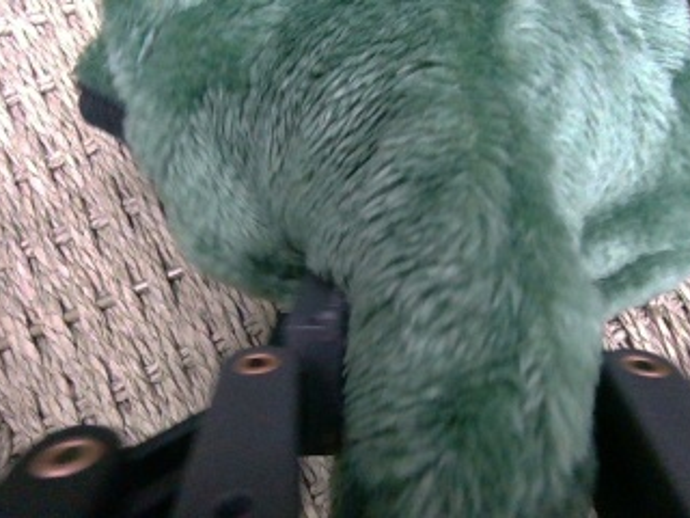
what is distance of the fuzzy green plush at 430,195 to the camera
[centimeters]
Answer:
6.5 cm.
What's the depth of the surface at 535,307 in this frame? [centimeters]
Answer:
6.2 cm.
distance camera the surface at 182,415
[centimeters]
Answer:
14.4 cm.
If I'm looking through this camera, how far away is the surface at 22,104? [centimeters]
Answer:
16.4 cm.
